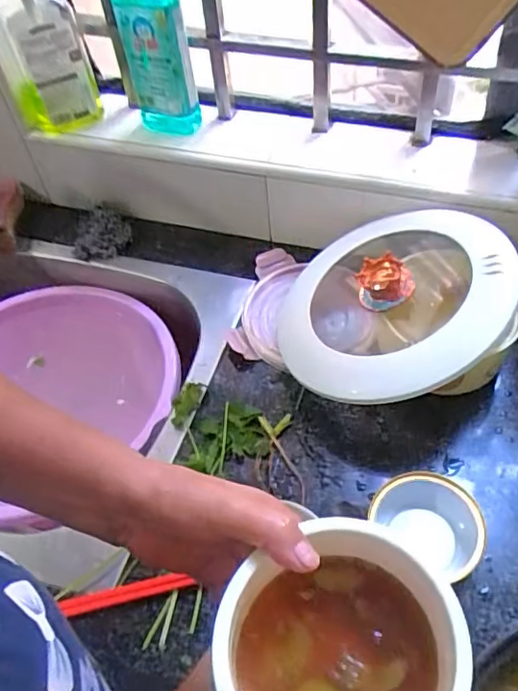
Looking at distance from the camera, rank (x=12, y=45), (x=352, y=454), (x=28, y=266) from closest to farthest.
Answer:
(x=352, y=454) → (x=12, y=45) → (x=28, y=266)

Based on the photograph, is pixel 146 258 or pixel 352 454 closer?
pixel 352 454

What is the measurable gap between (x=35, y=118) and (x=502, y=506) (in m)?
0.73

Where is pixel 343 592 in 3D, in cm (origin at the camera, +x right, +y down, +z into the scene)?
(5.1, 14.8, 33.7)

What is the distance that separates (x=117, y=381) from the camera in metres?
0.89

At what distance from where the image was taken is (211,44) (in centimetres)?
67.9

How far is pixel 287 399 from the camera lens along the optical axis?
0.61 metres

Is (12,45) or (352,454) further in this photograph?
(12,45)

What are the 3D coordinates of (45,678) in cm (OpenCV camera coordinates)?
(-9.4, 14.8, 25.8)

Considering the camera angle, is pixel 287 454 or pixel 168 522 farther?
pixel 287 454

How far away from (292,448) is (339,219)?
0.976ft

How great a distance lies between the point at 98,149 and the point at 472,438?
0.59 metres

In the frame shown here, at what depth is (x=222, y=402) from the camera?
62.6 centimetres

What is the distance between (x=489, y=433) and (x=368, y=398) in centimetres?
14.9

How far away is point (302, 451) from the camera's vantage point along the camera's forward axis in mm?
581

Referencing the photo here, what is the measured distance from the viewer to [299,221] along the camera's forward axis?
736 millimetres

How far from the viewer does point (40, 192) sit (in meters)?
0.88

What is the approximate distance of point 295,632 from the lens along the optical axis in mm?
329

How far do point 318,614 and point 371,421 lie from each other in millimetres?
284

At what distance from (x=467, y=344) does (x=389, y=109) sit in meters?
0.41

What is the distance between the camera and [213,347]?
26.10 inches

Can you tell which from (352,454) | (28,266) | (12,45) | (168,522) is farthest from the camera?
(28,266)

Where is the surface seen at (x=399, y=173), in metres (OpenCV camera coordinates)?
(0.163, -0.197, 0.665)
